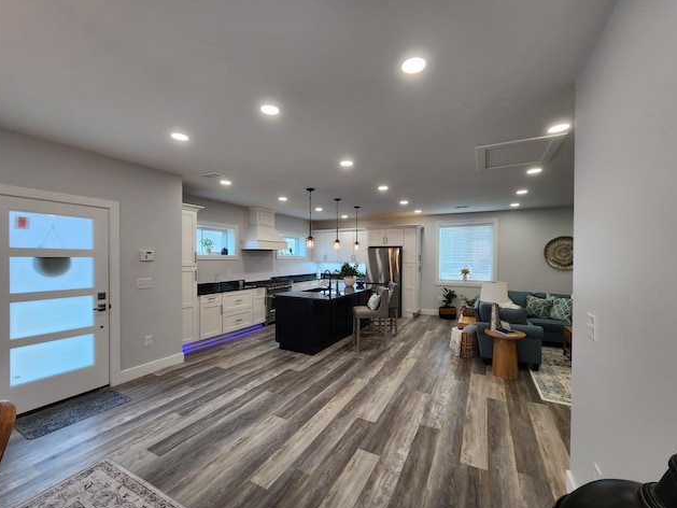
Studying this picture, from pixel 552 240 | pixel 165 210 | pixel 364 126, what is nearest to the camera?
pixel 364 126

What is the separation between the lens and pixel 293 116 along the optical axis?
7.43 feet

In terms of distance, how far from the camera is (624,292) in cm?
119

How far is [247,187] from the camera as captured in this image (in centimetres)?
457

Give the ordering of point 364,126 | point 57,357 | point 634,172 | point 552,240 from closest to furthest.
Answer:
point 634,172, point 364,126, point 57,357, point 552,240

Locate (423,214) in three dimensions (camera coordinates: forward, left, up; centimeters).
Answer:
(733, -219, 102)

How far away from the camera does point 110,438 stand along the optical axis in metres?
2.33

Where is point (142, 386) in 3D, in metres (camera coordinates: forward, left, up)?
(3.25, 2.27, -1.54)

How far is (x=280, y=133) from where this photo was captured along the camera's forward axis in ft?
8.47

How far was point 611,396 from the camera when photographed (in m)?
1.30

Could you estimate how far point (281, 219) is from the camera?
755 cm

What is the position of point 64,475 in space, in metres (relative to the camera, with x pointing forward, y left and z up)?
(1.95, 1.91, -1.54)

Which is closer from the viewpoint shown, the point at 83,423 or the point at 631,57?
the point at 631,57

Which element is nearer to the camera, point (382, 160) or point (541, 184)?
point (382, 160)

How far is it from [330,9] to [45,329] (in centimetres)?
379

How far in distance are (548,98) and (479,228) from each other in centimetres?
539

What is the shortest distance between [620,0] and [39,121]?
3906 millimetres

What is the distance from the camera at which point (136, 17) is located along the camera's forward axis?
1349 millimetres

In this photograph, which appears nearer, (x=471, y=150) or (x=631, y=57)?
(x=631, y=57)

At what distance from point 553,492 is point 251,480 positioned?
1.98m

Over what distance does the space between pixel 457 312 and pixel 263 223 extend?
5.22 metres

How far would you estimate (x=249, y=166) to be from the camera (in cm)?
350

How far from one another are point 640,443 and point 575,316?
2.84 ft
